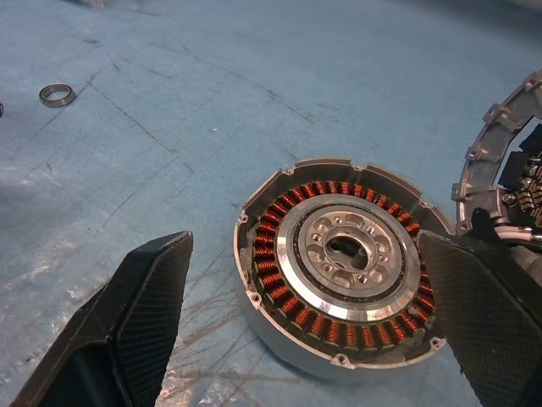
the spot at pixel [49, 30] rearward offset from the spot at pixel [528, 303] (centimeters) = 20.8
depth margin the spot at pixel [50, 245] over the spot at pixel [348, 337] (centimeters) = 3.6
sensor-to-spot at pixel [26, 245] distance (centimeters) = 15.5
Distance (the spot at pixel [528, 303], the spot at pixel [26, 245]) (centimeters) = 18.7
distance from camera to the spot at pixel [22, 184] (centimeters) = 17.5
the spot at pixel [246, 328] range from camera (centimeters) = 14.2
